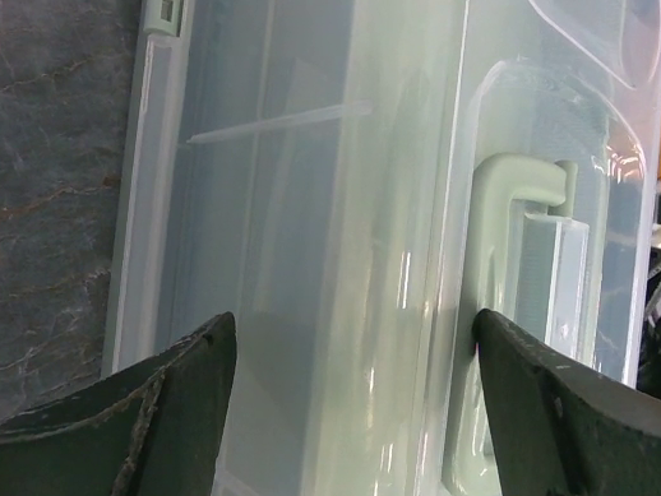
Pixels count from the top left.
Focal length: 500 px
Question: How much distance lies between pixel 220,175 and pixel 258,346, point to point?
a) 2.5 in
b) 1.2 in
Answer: a)

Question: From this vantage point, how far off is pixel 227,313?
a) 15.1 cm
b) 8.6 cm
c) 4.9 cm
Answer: a)

